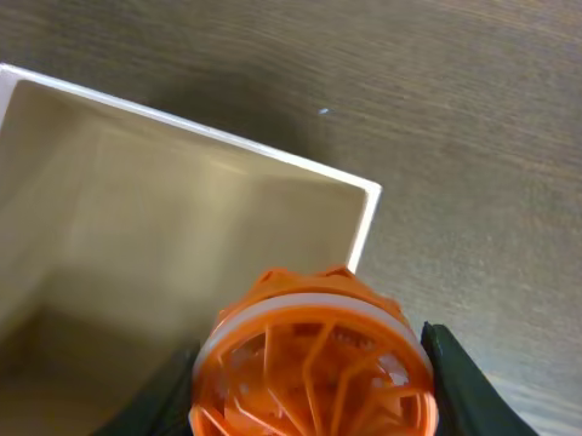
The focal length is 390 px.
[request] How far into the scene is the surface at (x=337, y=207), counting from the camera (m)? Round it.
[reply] 0.28 m.
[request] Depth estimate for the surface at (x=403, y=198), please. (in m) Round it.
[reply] 0.28 m.
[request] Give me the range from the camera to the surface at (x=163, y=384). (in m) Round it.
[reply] 0.07 m.
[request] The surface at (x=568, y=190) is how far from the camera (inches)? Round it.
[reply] 11 in.
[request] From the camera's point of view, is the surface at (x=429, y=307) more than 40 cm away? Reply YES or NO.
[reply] NO.
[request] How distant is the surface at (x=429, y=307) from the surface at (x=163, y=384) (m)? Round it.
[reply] 0.24 m.
